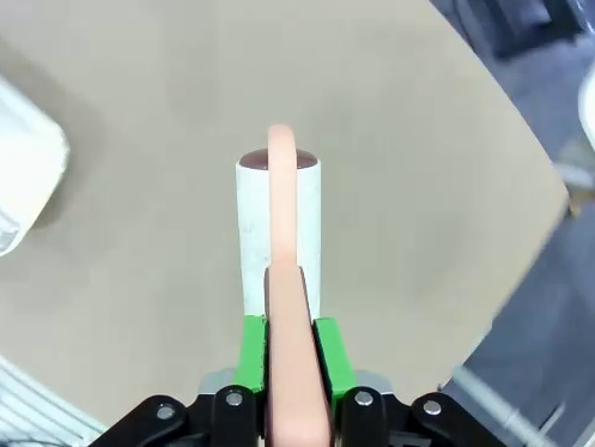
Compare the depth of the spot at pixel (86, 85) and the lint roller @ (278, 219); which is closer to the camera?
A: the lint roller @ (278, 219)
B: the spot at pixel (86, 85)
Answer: A
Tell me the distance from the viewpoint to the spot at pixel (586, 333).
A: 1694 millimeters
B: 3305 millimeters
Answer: A
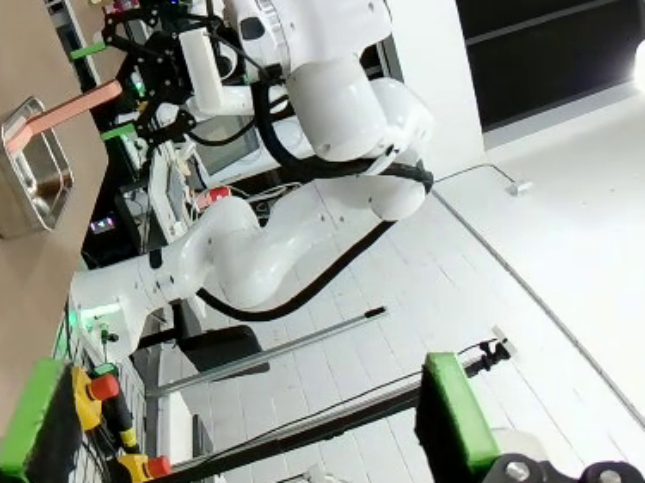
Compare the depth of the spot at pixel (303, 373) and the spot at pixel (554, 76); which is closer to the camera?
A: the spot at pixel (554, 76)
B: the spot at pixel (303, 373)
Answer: B
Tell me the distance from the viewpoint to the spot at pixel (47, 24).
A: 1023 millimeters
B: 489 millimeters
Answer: A
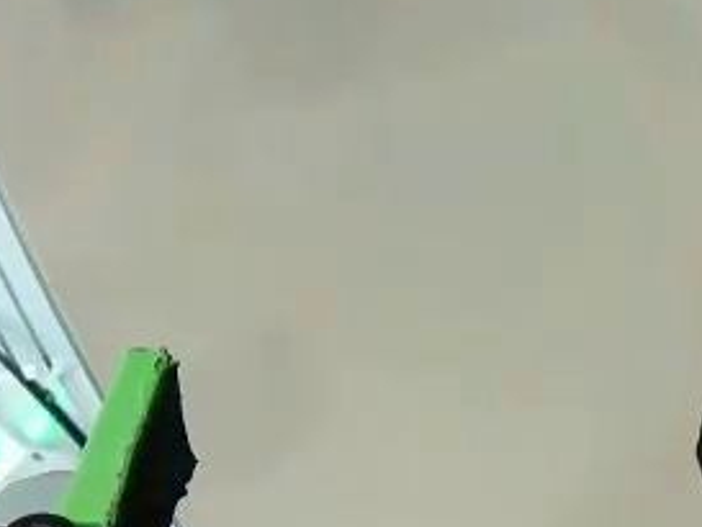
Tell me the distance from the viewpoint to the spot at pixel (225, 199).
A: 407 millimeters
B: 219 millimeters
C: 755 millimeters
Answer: A
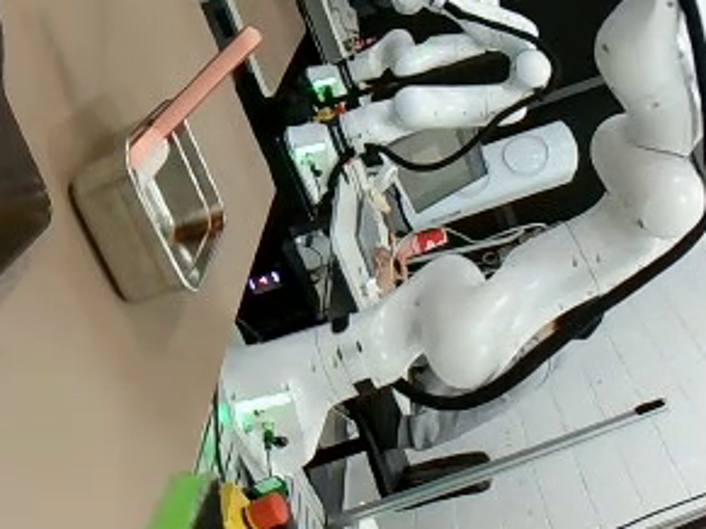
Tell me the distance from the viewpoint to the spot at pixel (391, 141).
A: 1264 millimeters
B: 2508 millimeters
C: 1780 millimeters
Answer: B
